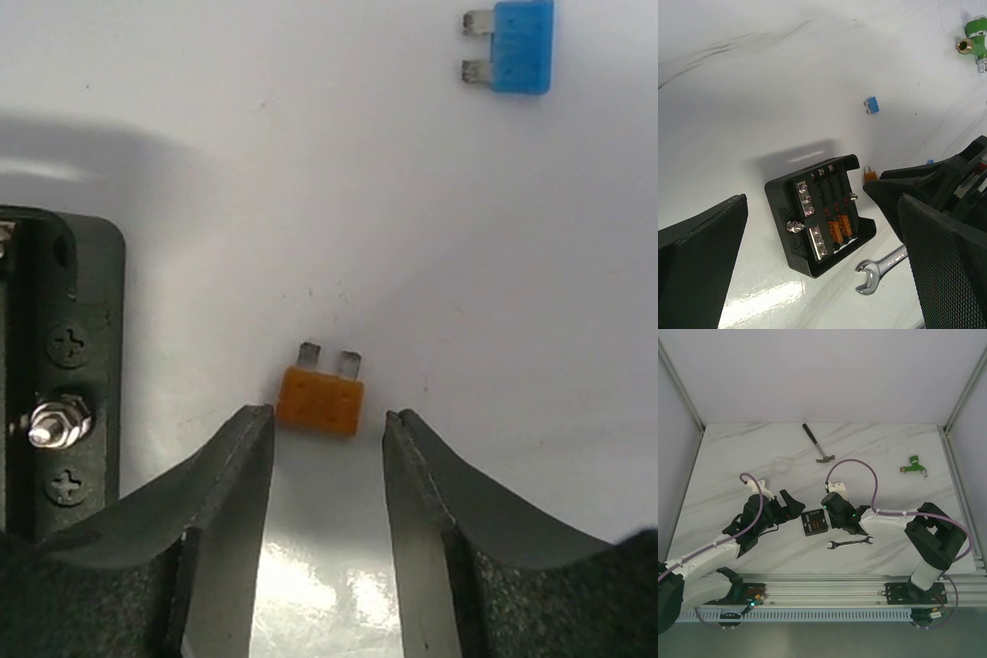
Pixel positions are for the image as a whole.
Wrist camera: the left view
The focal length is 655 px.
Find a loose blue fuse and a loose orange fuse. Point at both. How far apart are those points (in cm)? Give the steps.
Loose blue fuse: pixel (518, 23), depth: about 13.7 cm
Loose orange fuse: pixel (321, 399), depth: about 14.8 cm
Difference across the image: about 9.1 cm
Depth difference = 14.8 - 13.7 = 1.1 cm
Distance = sqrt(difference across the image^2 + depth difference^2) = sqrt(9.1^2 + 1.1^2) = 9.2 cm
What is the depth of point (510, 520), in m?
0.082
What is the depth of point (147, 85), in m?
0.139
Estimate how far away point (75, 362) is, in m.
0.135
